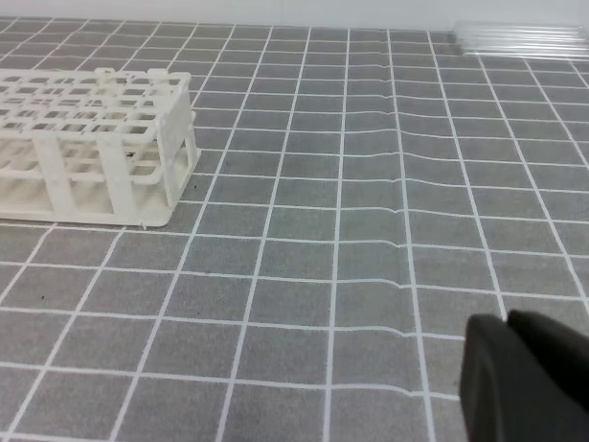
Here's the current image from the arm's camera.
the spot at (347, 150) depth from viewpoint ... 47cm
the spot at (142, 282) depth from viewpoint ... 34cm
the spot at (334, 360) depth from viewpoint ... 29cm
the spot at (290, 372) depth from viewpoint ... 29cm
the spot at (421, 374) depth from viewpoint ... 29cm
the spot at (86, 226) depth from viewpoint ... 39cm
